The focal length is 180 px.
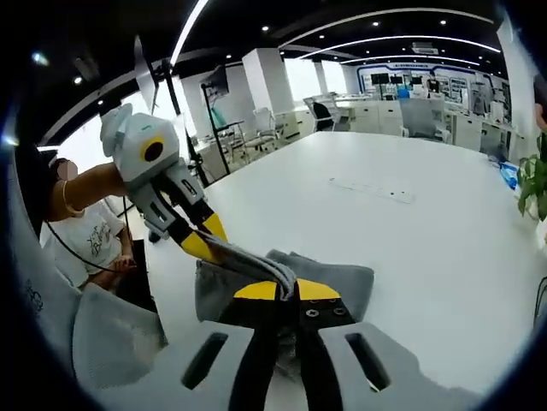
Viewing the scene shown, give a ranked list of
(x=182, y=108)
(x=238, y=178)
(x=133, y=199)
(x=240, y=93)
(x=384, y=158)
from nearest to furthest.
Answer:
(x=133, y=199) < (x=384, y=158) < (x=238, y=178) < (x=182, y=108) < (x=240, y=93)

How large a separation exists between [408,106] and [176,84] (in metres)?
5.061

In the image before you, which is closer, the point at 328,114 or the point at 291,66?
the point at 328,114

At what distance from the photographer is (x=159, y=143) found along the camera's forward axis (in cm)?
14.0

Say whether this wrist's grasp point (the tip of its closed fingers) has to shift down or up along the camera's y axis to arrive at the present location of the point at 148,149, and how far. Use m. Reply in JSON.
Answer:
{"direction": "up", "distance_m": 0.103}

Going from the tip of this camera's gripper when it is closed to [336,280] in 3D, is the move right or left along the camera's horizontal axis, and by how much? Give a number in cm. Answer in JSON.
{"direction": "right", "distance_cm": 7.6}

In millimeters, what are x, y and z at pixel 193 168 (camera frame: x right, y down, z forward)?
(-417, -145, 759)

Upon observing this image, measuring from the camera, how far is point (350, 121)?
268.9 centimetres

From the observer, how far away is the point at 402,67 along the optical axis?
153.15 inches

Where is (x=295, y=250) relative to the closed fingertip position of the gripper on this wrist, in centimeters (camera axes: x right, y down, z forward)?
(1.3, 4.6, 22.1)

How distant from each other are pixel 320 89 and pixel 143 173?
667.1cm

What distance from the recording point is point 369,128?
2404mm

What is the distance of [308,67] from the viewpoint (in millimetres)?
4891

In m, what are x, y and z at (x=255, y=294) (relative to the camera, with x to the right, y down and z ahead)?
(-0.015, 0.051, 0.087)

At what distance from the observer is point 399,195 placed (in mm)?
401

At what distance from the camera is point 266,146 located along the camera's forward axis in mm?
3577

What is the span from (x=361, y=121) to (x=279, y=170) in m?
2.437

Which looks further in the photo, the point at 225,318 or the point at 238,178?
the point at 238,178

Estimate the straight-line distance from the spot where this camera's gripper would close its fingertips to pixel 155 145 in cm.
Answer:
17.3

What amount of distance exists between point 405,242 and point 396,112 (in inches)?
96.46

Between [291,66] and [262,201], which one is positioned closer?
[262,201]

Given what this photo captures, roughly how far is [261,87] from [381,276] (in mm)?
4695

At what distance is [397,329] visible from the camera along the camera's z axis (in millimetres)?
161

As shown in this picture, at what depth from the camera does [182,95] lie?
3593 millimetres

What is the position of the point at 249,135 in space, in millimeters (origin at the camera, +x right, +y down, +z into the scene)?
(-705, -1324, 3552)

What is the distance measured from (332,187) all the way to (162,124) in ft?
1.534

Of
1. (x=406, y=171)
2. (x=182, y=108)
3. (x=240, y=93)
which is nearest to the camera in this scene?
(x=406, y=171)
